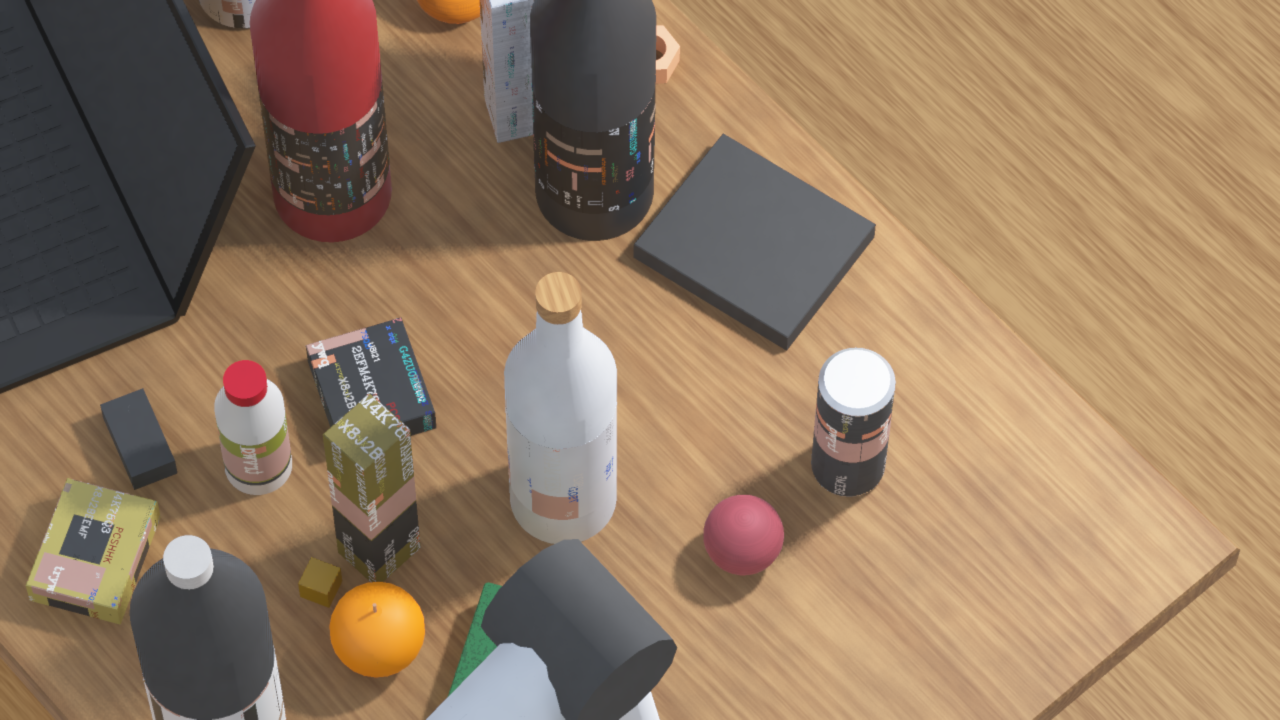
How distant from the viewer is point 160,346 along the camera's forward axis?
10.341ft

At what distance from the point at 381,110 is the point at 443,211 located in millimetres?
137

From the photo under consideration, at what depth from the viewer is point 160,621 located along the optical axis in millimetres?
2764

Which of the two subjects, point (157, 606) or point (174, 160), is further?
point (174, 160)

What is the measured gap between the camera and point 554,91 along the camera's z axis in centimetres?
302.8

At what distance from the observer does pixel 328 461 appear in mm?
2943

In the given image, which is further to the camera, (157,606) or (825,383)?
(825,383)

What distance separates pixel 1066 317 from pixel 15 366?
1.292 meters

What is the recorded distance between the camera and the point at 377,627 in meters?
2.983

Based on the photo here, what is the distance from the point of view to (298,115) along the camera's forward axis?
303.8cm

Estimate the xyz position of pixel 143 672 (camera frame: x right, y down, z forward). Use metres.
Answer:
(-0.324, 0.204, 2.839)

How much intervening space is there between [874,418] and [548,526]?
0.810ft

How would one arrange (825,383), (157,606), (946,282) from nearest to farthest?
(157,606), (825,383), (946,282)

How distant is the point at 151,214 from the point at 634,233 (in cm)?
35.3

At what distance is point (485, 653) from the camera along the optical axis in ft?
9.872

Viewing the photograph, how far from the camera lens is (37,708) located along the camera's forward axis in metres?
3.907

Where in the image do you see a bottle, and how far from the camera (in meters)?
(205,637), 2.763 meters

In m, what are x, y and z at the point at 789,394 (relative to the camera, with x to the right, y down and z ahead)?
(0.108, 0.025, 3.136)
